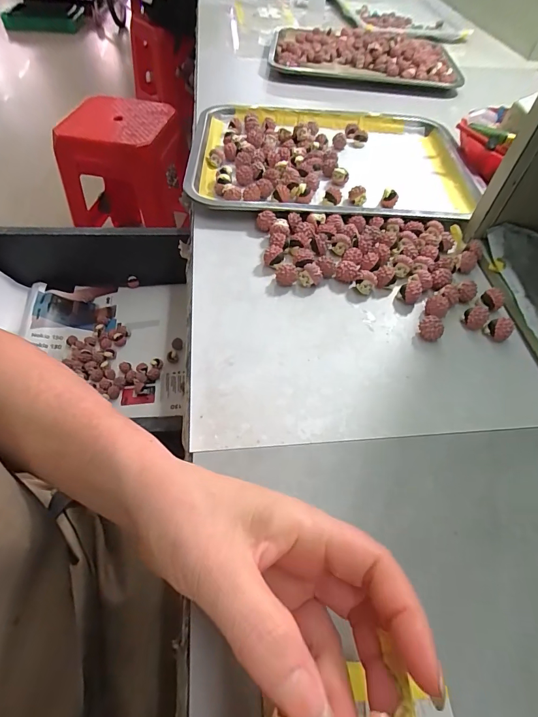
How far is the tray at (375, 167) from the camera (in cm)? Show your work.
Edges: (184, 176), (485, 188)
Real size ~ 39.1 cm
Size in pixels = sqrt((485 - 184)**2 + (188 - 176)**2) = 301 px
Focal length ~ 370 px
Depth = focal length * real size / size in pixels = 370 * 39.1 / 301 = 48.1 cm
